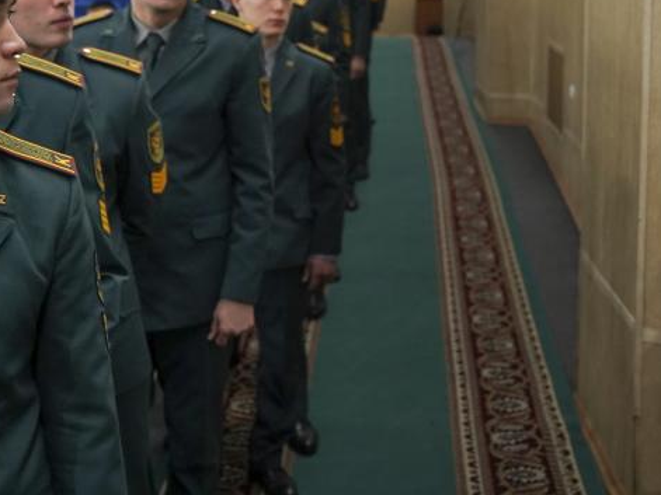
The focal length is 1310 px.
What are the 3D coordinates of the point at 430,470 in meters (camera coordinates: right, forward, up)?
(0.30, 3.97, -0.67)

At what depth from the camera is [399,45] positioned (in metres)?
15.2

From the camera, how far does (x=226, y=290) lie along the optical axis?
3091mm

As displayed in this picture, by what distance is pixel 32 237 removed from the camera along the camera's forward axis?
1.59m

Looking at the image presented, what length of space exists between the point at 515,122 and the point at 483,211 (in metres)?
2.73

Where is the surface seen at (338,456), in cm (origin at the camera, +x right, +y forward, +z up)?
(3, 411, -65)

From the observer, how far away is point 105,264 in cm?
241

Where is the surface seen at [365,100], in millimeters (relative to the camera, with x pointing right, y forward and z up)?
(217, 8049, 911)

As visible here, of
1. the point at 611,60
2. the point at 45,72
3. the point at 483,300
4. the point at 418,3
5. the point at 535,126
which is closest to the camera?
the point at 45,72

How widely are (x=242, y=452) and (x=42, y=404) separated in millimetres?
2549

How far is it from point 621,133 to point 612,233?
33 centimetres

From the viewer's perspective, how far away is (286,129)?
13.0ft

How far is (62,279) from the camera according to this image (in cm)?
162

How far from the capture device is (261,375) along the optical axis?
3.94 metres

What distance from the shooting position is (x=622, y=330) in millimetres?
3770

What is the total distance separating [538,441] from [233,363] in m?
1.10

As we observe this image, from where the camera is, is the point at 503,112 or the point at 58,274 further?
the point at 503,112

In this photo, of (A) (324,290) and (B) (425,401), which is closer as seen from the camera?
(B) (425,401)

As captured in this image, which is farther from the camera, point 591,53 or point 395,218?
point 395,218

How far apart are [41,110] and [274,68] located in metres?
1.80

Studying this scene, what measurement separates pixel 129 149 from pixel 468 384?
2.32 m

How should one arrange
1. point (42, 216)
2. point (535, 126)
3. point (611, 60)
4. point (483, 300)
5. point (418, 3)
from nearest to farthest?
1. point (42, 216)
2. point (611, 60)
3. point (483, 300)
4. point (535, 126)
5. point (418, 3)

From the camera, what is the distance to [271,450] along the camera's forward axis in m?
3.87
